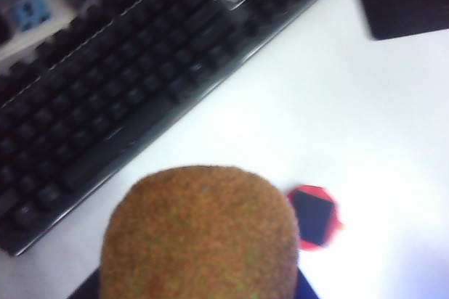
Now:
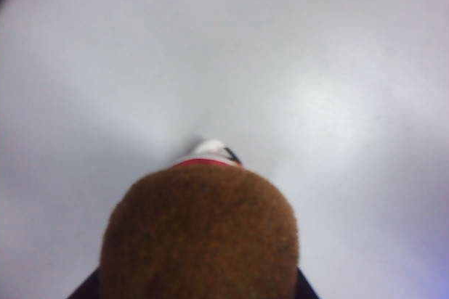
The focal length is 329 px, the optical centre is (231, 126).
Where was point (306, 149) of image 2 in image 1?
[364, 200]
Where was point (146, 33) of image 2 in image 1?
[285, 116]
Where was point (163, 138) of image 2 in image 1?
[283, 173]
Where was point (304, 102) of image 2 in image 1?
[366, 173]
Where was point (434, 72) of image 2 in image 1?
[445, 174]
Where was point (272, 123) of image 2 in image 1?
[346, 180]
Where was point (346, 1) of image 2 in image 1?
[397, 124]
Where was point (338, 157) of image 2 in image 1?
[383, 210]
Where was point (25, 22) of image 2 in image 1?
[225, 96]
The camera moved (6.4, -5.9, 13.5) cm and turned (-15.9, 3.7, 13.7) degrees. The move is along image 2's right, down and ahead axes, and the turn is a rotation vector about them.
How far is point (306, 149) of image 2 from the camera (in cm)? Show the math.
Match in image 1: (364, 200)
Lens distortion: small
Without the rotation = (364, 200) rotated by (15.9, -3.7, -13.7) degrees = (341, 78)
Disparity in y = 78 - 149 = -71 px
Pixels from centre = 78 - 126 = -48 px
Depth = (focal length × move down - pixels from centre × move ahead) / disparity = (329 × (-5.9) - (-48) × 13.5) / (-71) = (-1941.1 - (-648)) / (-71) = -1293.1 / (-71) = 18.2 cm
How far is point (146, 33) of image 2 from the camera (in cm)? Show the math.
Match in image 1: (285, 116)
Lens distortion: small
Without the rotation = (285, 116) rotated by (15.9, -3.7, -13.7) degrees = (250, 12)
Disparity in x = 250 - 146 = 104 px
Pixels from centre = 250 - 231 = 19 px
Depth = (focal length × move right - pixels from centre × move ahead) / disparity = (329 × 6.4 - 19 × 13.5) / 104 = (2105.6 - 256.5) / 104 = 1849.1 / 104 = 17.8 cm
